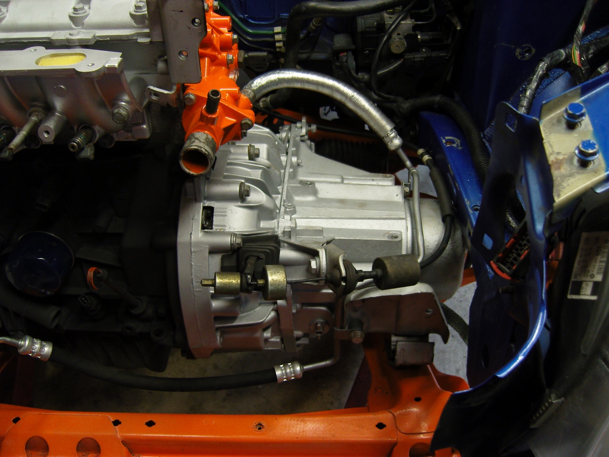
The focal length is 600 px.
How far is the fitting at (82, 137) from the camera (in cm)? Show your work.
Endpoints: (92, 127), (71, 151)
True size ≈ 3.7 cm
Apparent size = sqrt((92 - 71)^2 + (151 - 127)^2) = 32 px
Depth = focal length * true size / apparent size = 600 * 3.7 / 32 = 69.4 cm
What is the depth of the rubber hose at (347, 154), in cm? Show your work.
Endpoints: (315, 152), (387, 158)
True size ≈ 13.4 cm
Apparent size = sqrt((387 - 315)^2 + (158 - 152)^2) = 72 px
Depth = focal length * true size / apparent size = 600 * 13.4 / 72 = 111.7 cm
